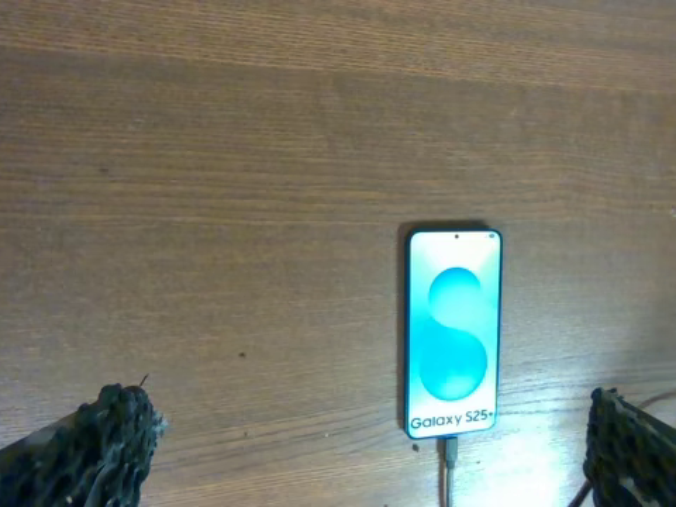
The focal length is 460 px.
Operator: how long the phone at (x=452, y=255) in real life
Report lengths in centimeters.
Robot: The estimated length of the phone at (x=452, y=255) is 15.6 centimeters.
